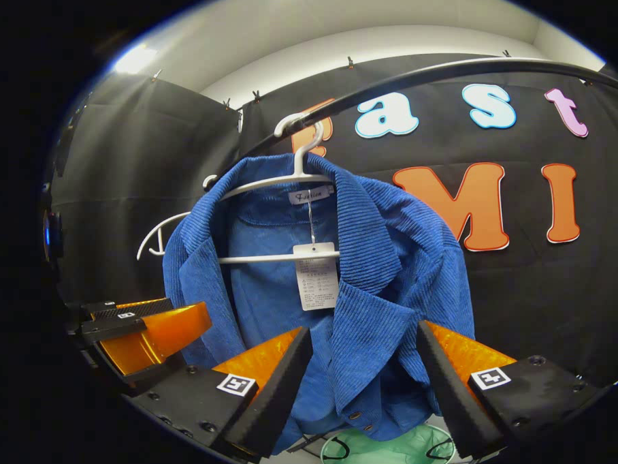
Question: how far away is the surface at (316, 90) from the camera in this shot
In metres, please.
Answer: Roughly 0.833 metres from the viewpoint.

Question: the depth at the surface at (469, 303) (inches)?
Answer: It's roughly 8.8 inches from the lens.

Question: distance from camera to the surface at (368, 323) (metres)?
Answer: The surface at (368, 323) sits about 0.200 metres away.

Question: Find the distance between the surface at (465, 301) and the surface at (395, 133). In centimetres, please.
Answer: Looks like 65.2 centimetres.

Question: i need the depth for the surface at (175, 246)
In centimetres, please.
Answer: Approximately 24.6 centimetres.

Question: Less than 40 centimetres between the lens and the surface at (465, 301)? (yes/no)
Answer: yes

